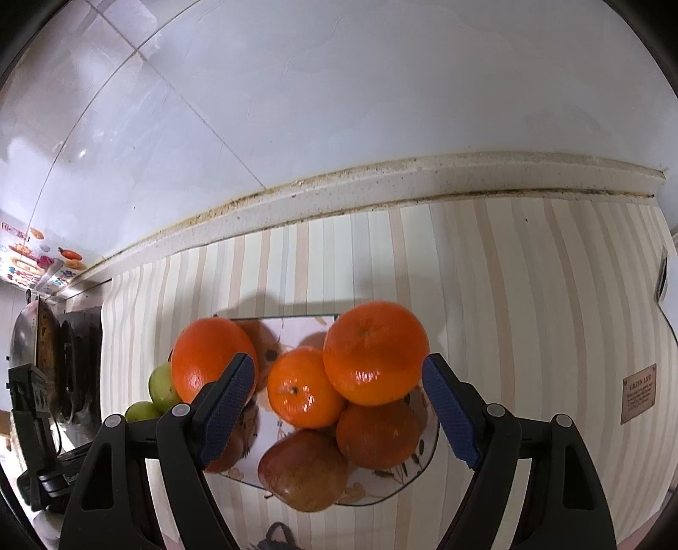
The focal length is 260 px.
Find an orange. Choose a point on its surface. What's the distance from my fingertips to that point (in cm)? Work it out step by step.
Where the fingertips would meet: pixel (338, 359), depth ≈ 12.9 cm
Orange: pixel (375, 351), depth ≈ 13.4 cm
Ahead = object depth − fingertip depth = 13.4 − 12.9 = 0.5 cm
Right of the fingertips ≈ 2.0 cm
Down from the fingertips ≈ -0.3 cm
Total distance = √(ahead² + right² + down²) = √(0.5² + 2.0² + (-0.3)²) = 2.1 cm
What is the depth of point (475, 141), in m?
0.17
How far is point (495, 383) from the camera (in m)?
0.17
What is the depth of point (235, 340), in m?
0.19
